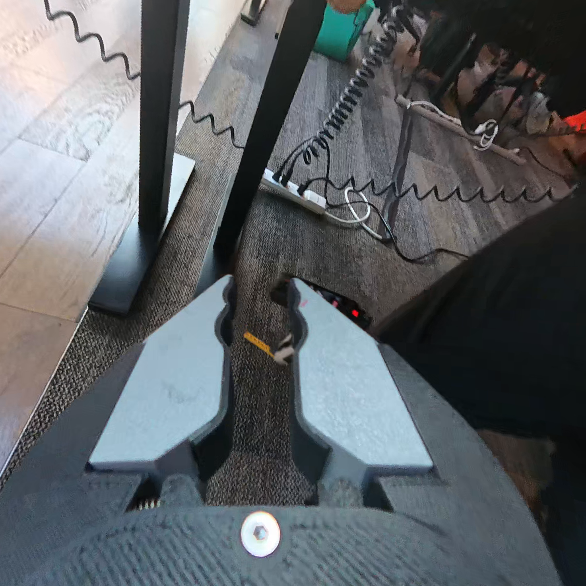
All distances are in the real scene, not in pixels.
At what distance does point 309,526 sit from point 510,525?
3.5 cm

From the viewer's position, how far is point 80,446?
0.198 feet

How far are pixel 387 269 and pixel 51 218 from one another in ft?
3.106

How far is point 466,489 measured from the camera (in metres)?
0.061

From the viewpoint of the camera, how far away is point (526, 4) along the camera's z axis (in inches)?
6.97

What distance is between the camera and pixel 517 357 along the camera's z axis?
0.308 meters

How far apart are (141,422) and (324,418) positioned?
41mm

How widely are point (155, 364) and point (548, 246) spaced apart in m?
0.387

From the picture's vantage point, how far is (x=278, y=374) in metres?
0.714

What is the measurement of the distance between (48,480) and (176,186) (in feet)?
3.017

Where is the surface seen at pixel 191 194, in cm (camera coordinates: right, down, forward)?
(-29.9, -27.6, 91.4)

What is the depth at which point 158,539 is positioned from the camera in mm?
45

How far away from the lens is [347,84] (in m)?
1.884

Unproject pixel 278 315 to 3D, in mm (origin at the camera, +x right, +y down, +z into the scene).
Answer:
(-43, 63, 802)

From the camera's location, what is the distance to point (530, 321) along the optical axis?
0.311m

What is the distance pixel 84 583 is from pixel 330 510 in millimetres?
37

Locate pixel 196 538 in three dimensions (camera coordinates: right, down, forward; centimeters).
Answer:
(-1.5, 3.8, 4.6)

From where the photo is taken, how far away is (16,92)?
0.852 m
